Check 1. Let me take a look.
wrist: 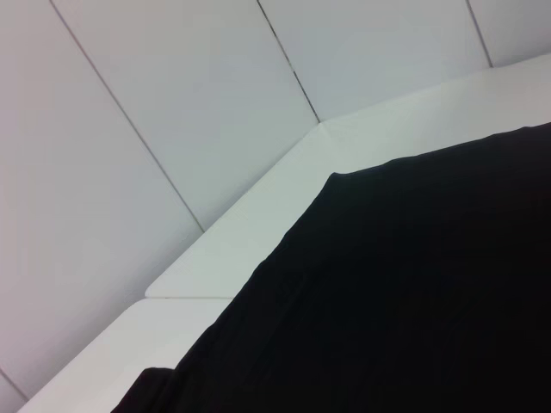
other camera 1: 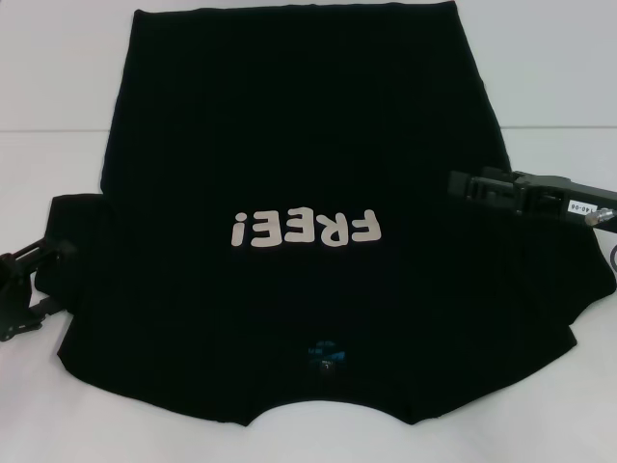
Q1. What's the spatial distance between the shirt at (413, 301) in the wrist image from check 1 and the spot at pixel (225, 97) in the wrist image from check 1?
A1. 67.2 cm

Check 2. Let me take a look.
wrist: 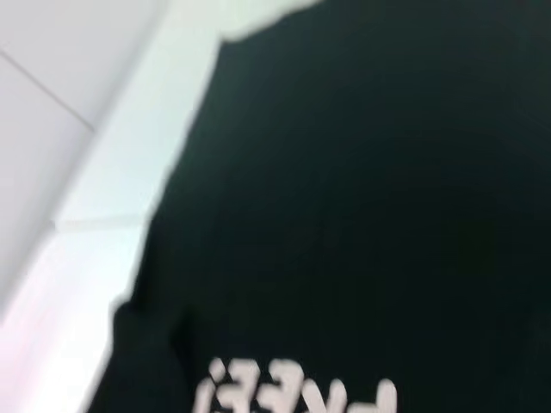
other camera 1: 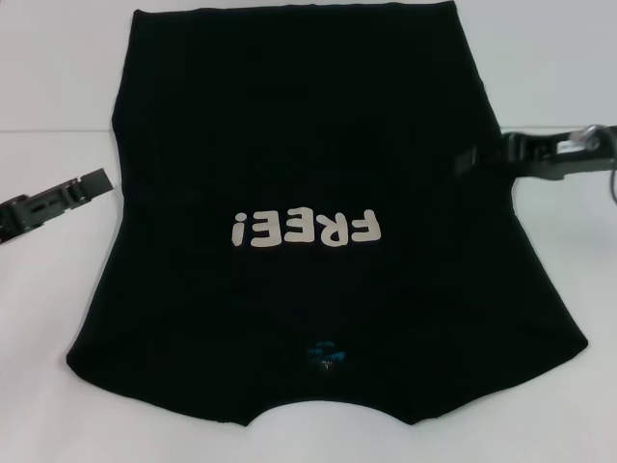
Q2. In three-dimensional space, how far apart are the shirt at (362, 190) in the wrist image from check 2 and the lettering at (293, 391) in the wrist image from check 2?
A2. 16.6 cm

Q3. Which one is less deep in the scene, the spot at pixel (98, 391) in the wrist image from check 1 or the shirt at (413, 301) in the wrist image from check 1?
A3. the shirt at (413, 301) in the wrist image from check 1

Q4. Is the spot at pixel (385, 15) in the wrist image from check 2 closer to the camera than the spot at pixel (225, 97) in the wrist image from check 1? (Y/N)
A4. Y

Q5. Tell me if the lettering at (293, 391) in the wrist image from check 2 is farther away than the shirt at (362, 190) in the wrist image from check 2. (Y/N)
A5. N

